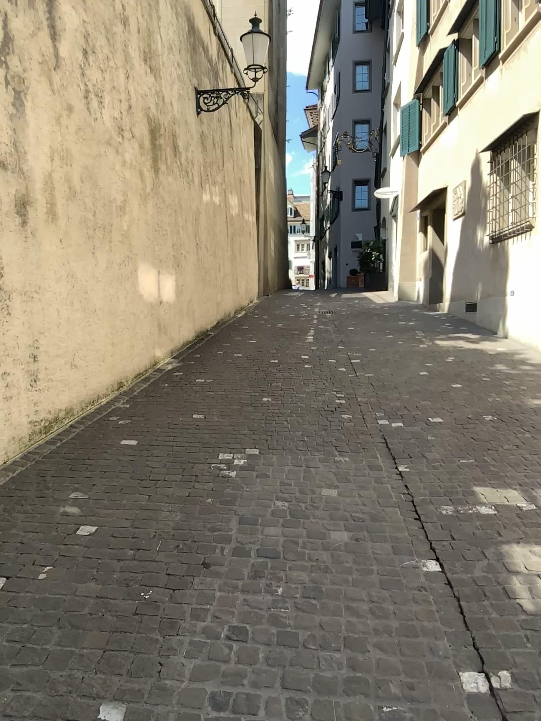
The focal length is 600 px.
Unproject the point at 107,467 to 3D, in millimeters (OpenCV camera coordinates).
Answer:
(-1056, 701, 3863)

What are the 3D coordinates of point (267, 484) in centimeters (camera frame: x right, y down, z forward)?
(-2, 78, 371)

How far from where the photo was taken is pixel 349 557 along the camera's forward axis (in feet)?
9.39

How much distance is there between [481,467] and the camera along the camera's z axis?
397 centimetres

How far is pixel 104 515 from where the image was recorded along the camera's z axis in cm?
317

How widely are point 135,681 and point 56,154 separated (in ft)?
13.1

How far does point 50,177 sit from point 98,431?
196cm

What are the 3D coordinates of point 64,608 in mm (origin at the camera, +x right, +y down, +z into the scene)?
(-810, 979, 2357)

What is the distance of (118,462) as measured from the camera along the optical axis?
13.0 feet

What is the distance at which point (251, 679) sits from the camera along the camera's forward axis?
203 centimetres

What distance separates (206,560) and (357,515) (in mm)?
944

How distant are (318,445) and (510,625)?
223cm

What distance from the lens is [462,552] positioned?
2916 mm

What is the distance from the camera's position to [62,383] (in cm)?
460

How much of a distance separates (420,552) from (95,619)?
1.53 m

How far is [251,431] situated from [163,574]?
2.18 meters

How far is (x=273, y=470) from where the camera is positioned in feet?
12.9

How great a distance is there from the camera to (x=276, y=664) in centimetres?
210
